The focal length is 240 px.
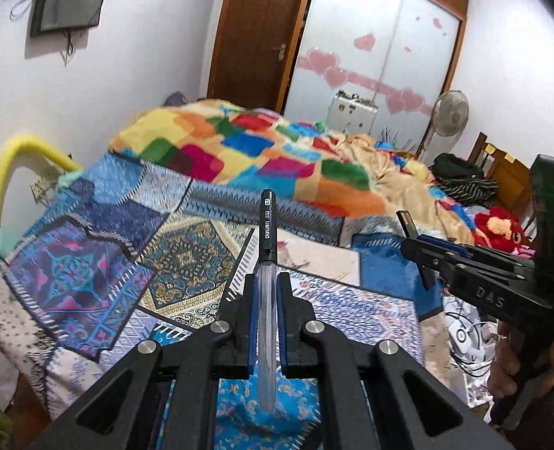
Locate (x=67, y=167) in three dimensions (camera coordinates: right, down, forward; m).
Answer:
(-0.997, -0.274, 0.777)

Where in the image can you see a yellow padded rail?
[2,172]

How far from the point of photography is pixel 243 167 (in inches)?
24.60

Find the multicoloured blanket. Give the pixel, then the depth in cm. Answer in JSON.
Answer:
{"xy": [253, 154], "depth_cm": 68.5}

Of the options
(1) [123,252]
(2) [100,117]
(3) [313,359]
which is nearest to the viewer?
(3) [313,359]

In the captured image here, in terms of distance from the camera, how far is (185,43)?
1.62 meters

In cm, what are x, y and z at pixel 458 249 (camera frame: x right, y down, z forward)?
(15.7, 2.2, 16.0)

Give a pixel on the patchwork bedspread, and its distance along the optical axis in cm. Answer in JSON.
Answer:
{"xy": [121, 266], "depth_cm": 32.8}

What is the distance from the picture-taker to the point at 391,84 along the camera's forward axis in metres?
1.70

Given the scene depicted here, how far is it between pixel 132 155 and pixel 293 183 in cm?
46.0

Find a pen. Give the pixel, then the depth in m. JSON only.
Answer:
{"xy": [268, 239], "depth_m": 0.137}

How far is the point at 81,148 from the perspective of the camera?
93.2 centimetres

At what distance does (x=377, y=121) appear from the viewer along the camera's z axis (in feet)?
6.38

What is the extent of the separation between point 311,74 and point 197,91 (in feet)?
4.65

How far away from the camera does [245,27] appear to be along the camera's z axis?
1.93 m

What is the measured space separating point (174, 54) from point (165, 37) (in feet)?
0.85

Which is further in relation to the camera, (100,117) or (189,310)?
(100,117)

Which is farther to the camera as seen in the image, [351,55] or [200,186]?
[351,55]

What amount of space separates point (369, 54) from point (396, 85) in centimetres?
38.4

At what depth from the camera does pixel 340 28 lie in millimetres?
1439

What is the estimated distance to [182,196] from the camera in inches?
22.70
